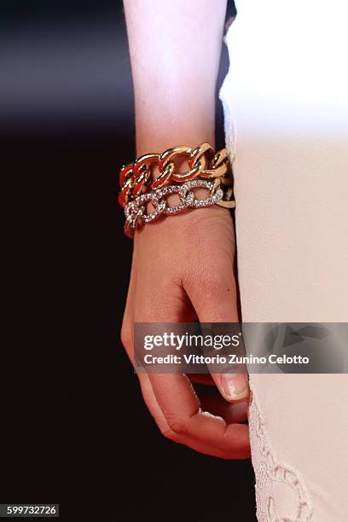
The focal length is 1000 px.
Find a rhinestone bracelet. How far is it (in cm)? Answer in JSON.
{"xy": [162, 202], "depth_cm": 55.8}
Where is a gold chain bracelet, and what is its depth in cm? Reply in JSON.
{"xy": [171, 174], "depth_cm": 55.4}
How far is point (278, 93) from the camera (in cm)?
47.5
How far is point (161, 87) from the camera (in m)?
0.570
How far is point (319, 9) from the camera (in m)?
0.453
